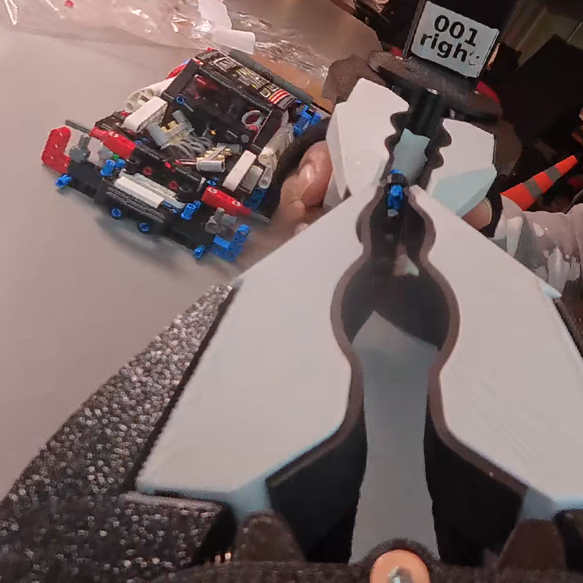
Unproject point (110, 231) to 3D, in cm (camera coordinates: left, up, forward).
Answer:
(9.3, 3.5, 31.0)

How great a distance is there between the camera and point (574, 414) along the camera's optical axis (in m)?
0.069

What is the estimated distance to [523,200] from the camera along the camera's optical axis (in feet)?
7.810

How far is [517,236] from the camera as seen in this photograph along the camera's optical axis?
386 millimetres

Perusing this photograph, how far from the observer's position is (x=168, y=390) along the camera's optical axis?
0.273 feet

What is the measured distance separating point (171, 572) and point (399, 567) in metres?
0.025

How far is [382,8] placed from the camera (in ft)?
11.729

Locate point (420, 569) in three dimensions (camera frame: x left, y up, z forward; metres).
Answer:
(-0.014, -0.028, 0.055)

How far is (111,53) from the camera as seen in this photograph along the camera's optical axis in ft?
1.645

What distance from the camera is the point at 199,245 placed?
0.332 metres

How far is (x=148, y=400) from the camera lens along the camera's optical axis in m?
0.082
